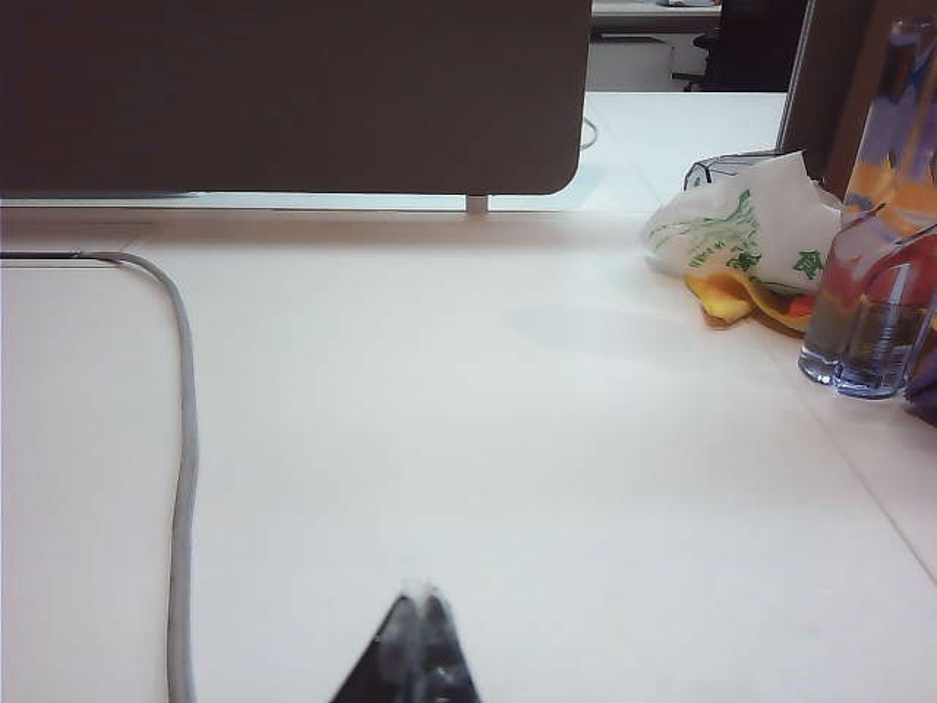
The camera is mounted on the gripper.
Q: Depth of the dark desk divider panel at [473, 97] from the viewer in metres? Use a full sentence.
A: The range from the camera to the dark desk divider panel at [473, 97] is 0.631 m.
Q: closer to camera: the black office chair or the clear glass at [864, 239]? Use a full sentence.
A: Between the black office chair and the clear glass at [864, 239], the one closer to the camera is the clear glass.
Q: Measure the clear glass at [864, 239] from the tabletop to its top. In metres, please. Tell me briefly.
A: The clear glass at [864, 239] stands 0.103 m high.
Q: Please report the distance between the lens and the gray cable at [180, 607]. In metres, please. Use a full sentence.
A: From where the picture was taken, the gray cable at [180, 607] is about 0.273 m away.
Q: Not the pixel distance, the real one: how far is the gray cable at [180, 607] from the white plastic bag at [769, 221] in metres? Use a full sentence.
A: The actual distance between the gray cable at [180, 607] and the white plastic bag at [769, 221] is close to 0.428 m.
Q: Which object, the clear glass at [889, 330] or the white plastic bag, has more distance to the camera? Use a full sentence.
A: Between the clear glass at [889, 330] and the white plastic bag, the greater distance from the camera belongs to the white plastic bag.
